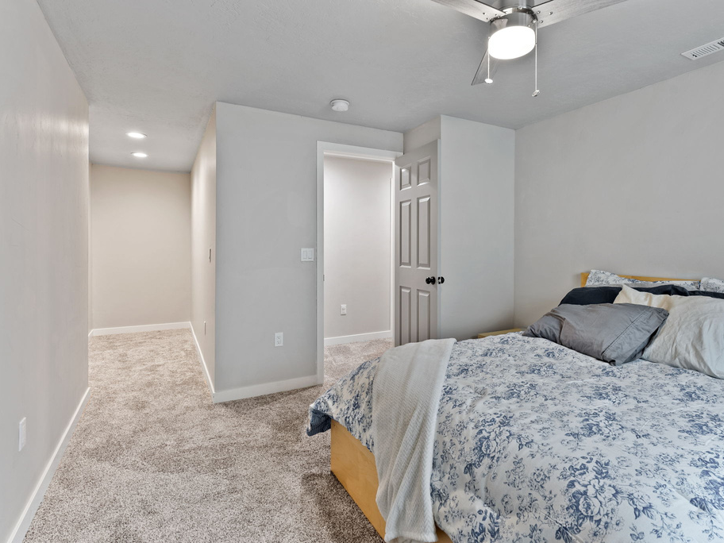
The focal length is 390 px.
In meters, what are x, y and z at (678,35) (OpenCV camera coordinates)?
(1.67, -1.25, 2.01)

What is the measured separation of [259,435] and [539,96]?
3060 millimetres

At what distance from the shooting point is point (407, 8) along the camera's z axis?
6.04ft

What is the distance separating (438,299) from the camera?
3273mm

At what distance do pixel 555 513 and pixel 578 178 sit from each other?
288 centimetres

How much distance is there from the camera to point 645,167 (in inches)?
105

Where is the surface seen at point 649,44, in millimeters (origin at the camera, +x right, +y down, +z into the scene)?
(1589, -1254, 2105)

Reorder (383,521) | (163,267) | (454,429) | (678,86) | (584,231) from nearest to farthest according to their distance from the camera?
(454,429), (383,521), (678,86), (584,231), (163,267)

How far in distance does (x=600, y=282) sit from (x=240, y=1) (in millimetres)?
2782

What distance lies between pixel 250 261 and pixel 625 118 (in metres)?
3.01

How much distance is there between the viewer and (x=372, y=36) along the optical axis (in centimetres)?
209

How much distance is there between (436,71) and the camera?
2.48 metres

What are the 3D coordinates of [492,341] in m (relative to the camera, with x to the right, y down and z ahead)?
(0.74, 0.39, 2.18)

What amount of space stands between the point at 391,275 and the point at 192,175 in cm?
292

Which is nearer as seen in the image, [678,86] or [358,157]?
[678,86]

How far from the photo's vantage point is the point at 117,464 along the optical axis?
220 centimetres

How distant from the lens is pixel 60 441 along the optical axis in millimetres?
2286

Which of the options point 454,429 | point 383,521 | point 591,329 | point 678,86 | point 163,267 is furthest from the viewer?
point 163,267

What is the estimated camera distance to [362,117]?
3.36m

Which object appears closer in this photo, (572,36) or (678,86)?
(572,36)

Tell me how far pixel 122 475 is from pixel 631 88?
394 centimetres

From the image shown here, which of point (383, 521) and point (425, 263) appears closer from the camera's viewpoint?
point (383, 521)

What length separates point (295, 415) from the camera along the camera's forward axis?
2807mm
